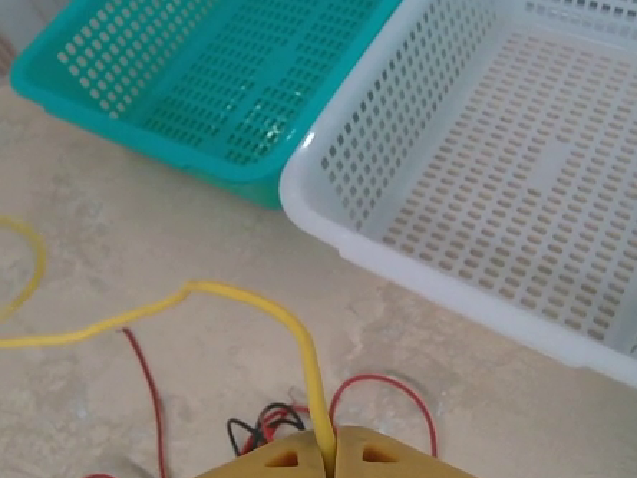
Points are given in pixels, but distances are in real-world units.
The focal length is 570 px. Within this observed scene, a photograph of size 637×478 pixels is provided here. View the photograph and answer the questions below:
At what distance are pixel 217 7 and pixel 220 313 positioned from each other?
13.44 inches

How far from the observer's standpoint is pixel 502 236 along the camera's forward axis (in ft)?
1.369

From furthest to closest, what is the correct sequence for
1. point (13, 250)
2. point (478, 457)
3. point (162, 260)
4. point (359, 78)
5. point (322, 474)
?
point (13, 250) → point (162, 260) → point (359, 78) → point (478, 457) → point (322, 474)

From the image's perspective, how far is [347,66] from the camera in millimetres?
392

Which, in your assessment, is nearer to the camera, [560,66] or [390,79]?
[390,79]

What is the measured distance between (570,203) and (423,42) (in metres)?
0.164

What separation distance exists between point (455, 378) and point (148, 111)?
0.376 metres

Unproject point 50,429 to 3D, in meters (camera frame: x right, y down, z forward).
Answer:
(-0.198, 0.141, 0.416)

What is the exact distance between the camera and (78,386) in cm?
42.9

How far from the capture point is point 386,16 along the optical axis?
1.346ft

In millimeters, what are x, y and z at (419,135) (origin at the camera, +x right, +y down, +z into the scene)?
(83, -84, 461)

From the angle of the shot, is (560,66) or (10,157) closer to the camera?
(560,66)

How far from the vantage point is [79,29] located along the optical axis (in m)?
0.487

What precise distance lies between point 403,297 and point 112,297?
0.772 feet

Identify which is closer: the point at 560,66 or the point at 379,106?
the point at 379,106

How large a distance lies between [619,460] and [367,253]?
0.204 metres

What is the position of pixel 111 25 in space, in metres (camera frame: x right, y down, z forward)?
(-0.185, -0.191, 0.510)

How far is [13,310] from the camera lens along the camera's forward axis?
473 millimetres

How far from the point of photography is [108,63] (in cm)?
51.7

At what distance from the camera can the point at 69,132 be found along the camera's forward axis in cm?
56.2

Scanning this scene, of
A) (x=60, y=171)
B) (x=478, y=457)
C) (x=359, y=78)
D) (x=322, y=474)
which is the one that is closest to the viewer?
(x=322, y=474)

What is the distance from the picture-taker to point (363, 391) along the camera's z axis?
38.8cm

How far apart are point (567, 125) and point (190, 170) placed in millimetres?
300
